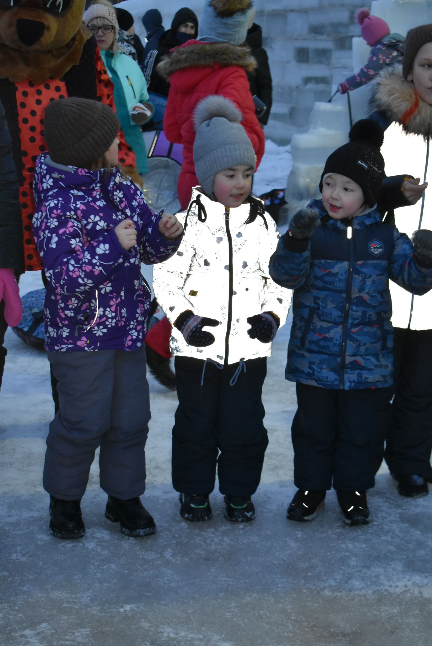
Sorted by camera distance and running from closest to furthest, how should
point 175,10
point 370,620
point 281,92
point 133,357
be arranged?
point 370,620 → point 133,357 → point 281,92 → point 175,10

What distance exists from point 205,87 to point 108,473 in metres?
2.14

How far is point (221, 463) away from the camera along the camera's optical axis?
283cm

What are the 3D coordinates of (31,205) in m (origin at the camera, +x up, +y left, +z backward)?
(0.45, 0.70, -2.86)

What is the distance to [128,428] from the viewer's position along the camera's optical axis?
264 centimetres

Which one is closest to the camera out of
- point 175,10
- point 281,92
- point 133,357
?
point 133,357

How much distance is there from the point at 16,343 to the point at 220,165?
2.65 metres

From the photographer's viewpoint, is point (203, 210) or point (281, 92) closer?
point (203, 210)

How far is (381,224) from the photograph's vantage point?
8.76 ft

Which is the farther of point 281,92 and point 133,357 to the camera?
point 281,92

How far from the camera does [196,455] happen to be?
9.14 ft

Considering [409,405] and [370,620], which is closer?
[370,620]

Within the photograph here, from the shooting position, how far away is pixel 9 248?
8.89ft

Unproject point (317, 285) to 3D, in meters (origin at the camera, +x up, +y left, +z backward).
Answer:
(0.13, -0.36, -2.65)

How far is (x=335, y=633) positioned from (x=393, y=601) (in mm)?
267

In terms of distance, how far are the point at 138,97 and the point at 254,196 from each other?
2961mm

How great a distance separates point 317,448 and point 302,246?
2.65 ft

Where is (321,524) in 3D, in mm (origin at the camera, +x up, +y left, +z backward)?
(-755, -393, -2811)

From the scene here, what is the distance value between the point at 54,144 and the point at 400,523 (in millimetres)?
1851

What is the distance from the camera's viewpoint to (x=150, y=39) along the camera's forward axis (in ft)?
24.5

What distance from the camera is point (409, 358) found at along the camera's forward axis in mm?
2990

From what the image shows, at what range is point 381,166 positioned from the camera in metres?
2.61

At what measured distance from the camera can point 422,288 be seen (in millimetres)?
2555
